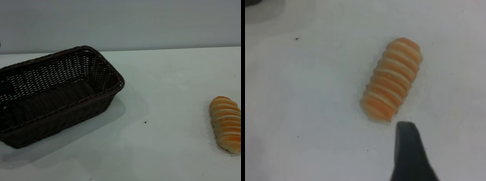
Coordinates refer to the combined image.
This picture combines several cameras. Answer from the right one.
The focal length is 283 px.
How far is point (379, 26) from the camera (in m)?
0.516
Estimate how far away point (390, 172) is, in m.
0.408
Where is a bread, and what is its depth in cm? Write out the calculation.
Pixel: (392, 81)
Edges: (373, 71), (409, 88)
Apparent size = sqrt((409 - 373)**2 + (88 - 71)**2) = 40 px
True size ~ 6.1 cm
Distance from the camera = focal length * true size / apparent size = 283 * 6.1 / 40 = 43.2 cm
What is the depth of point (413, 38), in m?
0.508
